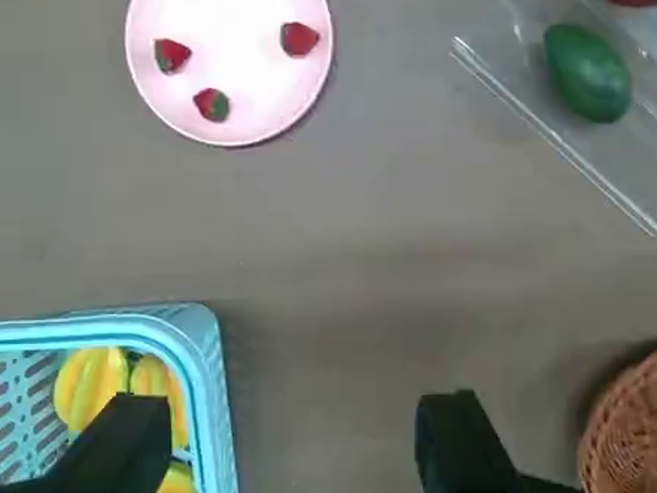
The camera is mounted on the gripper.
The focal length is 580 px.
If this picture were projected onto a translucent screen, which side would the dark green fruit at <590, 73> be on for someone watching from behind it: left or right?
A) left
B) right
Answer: A) left
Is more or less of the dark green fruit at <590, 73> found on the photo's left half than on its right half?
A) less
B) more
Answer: A) less
